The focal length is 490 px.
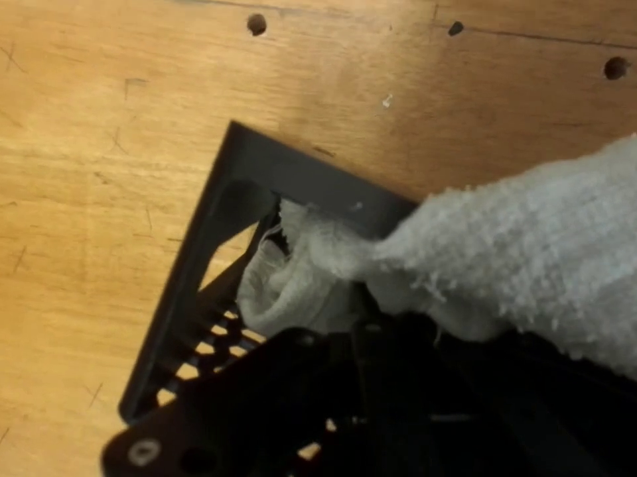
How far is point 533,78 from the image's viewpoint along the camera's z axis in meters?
0.22

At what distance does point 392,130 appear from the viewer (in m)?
0.23

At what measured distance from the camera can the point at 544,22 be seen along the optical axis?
0.708 feet

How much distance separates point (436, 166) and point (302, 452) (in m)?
0.15

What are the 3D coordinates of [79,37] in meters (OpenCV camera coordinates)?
(-0.117, -0.099, 0.234)

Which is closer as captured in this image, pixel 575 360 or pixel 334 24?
pixel 575 360

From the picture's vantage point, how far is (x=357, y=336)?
0.409 ft

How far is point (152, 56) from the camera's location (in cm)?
23.2

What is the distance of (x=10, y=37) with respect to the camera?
0.777 ft

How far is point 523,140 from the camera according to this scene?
8.85 inches

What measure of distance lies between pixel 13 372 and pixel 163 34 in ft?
0.67

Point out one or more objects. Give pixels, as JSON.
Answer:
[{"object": "towel", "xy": [556, 265]}, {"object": "black box", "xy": [325, 181]}]

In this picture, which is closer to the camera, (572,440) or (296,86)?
(572,440)

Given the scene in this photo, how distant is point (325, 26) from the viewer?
22.3cm

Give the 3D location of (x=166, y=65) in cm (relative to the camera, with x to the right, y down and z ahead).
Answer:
(-7.3, -8.4, 23.3)

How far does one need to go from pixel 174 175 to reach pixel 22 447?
189 millimetres

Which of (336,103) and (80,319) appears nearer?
(336,103)

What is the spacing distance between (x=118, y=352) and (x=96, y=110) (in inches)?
5.09
